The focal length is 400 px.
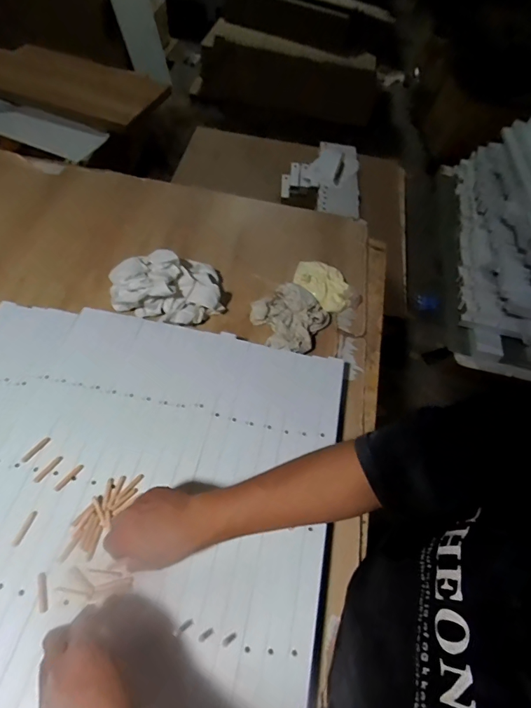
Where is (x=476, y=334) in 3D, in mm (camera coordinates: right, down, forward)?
(878, -83, 1674)

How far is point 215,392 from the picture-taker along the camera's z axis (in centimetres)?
59.6

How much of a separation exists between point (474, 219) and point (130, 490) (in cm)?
198.0

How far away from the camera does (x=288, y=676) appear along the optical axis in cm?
42.5

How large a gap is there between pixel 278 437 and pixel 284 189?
1.722 meters

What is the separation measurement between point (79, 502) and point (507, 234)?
1.853 m

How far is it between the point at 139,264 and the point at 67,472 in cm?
35.2

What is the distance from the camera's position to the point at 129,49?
2263mm

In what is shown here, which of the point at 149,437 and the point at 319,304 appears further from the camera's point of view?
the point at 319,304

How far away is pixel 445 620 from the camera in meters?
0.242

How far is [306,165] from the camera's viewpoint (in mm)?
2043

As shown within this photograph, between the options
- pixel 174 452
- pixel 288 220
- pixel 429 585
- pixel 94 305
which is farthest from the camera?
pixel 288 220

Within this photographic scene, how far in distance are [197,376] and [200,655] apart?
0.341 m

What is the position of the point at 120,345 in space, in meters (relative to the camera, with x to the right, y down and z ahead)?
(-0.224, -0.014, 0.621)

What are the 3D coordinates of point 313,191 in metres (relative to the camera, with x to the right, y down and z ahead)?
(0.231, -0.780, 1.930)

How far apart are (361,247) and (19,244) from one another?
684 mm

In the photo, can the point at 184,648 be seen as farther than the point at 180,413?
No

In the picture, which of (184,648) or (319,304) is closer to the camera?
(184,648)

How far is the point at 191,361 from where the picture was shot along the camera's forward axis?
621 millimetres

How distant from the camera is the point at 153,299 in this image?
68.4cm

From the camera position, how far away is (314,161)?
205.8cm

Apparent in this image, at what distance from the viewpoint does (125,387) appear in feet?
1.929

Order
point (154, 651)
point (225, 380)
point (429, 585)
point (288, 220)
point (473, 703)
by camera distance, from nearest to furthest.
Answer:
point (473, 703)
point (429, 585)
point (154, 651)
point (225, 380)
point (288, 220)
